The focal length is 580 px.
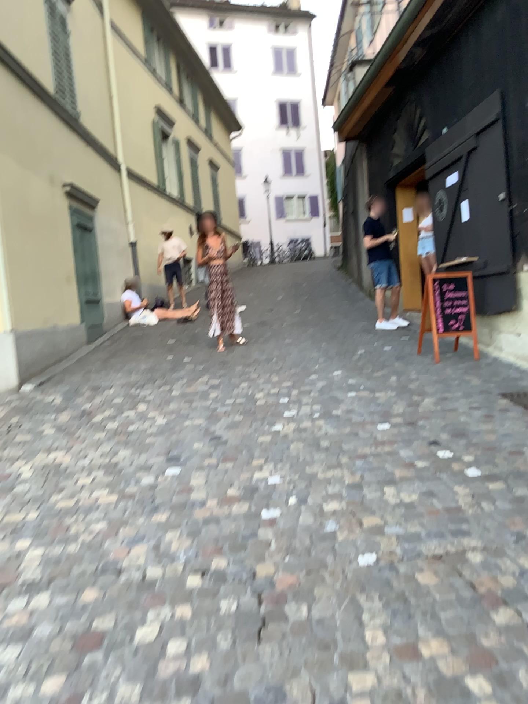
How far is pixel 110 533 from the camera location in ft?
9.72

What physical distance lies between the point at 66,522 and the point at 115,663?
4.03 ft

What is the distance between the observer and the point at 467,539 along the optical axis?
267 cm

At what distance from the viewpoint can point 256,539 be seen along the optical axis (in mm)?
2811

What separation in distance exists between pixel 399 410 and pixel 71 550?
2769 mm

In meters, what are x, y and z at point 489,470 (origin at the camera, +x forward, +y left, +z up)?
(3.41, -1.32, -0.74)

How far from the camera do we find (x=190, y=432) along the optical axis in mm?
4473

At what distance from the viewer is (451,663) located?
6.27ft

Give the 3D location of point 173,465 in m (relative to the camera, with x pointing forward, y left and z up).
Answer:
(3.82, 0.59, -0.79)

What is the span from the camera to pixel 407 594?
7.53 ft

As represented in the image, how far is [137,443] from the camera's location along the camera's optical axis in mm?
4289

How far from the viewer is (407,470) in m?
3.50

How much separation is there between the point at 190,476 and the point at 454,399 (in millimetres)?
2393

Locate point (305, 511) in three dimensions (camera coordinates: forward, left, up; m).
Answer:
(3.06, -0.22, -0.88)

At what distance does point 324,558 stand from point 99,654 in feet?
3.34

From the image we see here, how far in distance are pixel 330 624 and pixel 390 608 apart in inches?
9.8

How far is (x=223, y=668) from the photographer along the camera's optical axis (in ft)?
6.42
